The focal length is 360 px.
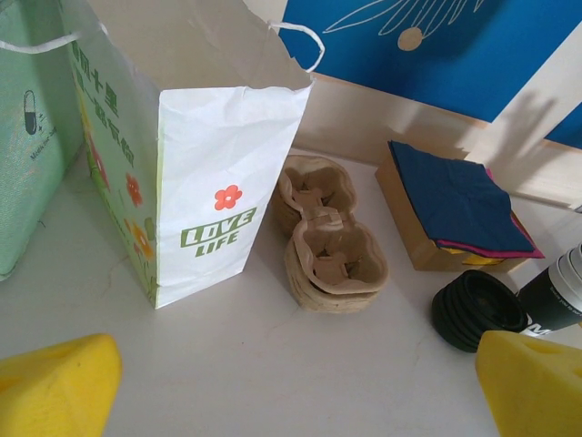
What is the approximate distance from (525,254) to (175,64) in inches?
21.50

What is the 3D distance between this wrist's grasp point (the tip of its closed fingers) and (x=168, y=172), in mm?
177

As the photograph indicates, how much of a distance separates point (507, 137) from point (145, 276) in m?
0.68

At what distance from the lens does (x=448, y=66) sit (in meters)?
0.56

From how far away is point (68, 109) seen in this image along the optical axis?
15.64 inches

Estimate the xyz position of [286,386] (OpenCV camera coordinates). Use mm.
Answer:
(-5, 176, 371)

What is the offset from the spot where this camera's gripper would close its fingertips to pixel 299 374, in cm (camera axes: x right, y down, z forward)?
(0.7, 13.3, 28.9)

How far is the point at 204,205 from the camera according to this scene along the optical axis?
0.28m

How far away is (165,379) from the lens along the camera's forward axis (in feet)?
1.12

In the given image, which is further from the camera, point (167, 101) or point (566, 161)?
point (566, 161)

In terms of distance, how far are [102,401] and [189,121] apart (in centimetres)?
16.2

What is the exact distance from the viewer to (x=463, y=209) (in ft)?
1.80

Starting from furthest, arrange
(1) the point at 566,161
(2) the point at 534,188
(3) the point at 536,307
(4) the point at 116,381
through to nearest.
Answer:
1. (2) the point at 534,188
2. (1) the point at 566,161
3. (3) the point at 536,307
4. (4) the point at 116,381

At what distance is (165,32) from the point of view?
0.770ft

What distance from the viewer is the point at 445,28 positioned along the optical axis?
51.5 centimetres

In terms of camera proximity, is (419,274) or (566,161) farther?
(566,161)

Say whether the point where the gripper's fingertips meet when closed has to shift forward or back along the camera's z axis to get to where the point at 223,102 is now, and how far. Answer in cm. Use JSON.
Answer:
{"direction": "forward", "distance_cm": 12.2}

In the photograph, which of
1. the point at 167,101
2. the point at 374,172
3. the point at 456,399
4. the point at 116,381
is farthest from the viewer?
the point at 374,172

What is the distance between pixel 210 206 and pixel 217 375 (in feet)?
0.60

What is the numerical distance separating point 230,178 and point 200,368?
20.2cm

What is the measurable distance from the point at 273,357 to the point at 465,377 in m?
0.25

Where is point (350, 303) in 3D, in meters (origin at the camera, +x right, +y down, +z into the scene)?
(0.064, 0.092, 0.386)

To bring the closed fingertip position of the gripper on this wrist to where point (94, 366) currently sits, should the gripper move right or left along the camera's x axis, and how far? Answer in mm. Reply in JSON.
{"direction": "left", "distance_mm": 48}

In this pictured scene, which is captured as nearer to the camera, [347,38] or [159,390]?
[159,390]

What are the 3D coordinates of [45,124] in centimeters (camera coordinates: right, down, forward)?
(-24.6, -9.3, 35.3)

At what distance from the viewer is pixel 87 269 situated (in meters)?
0.38

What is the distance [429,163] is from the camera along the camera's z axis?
599mm
